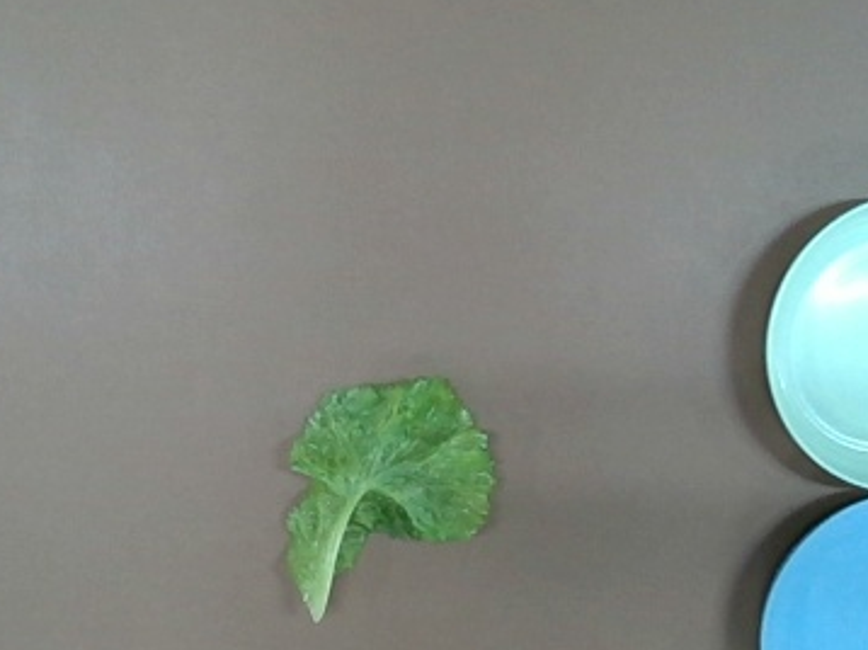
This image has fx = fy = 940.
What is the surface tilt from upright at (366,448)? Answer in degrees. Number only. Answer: 68
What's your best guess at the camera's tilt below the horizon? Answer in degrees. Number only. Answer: 82
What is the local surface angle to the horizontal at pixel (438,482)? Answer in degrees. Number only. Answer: 10
